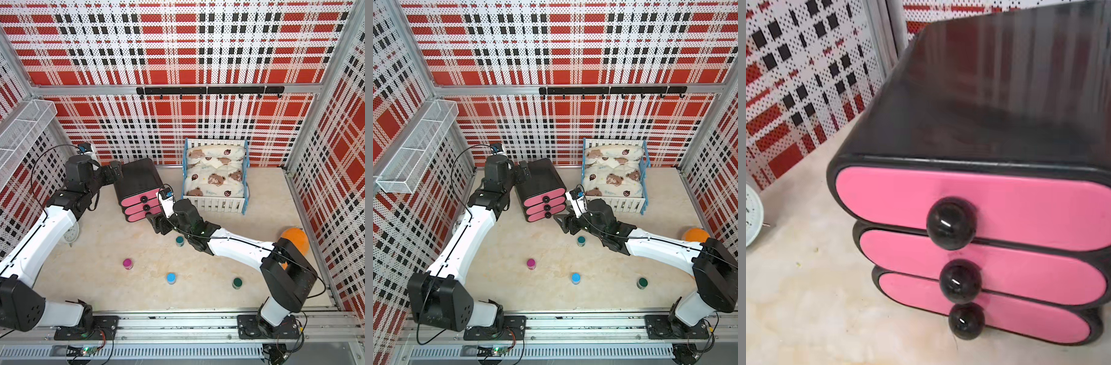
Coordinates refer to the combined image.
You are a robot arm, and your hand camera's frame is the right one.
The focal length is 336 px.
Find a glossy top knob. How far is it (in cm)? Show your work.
Position in the image: (950, 222)
Opposite edges: (926, 224), (976, 224)
Size in the image = 976 - 926 = 50 px
Real size ~ 2.9 cm
Depth = focal length * real size / size in the image = 336 * 2.9 / 50 = 19.5 cm
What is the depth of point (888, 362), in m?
0.321
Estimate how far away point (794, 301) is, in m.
0.398
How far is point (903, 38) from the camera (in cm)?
69.7
